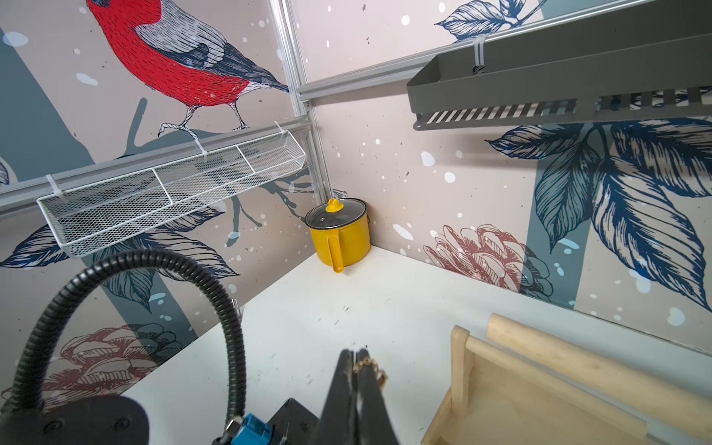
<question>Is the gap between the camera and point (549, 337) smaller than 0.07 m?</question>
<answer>no</answer>
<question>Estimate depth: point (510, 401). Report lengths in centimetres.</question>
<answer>About 34.2 cm.</answer>
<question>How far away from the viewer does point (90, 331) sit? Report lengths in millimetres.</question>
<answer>The camera is 468 mm from point (90, 331).</answer>
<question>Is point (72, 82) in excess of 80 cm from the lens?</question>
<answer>no</answer>
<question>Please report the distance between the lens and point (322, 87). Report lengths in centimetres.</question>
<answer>Maybe 61.0 cm.</answer>
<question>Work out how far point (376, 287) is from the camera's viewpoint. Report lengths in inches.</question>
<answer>22.9 in, roughly.</answer>
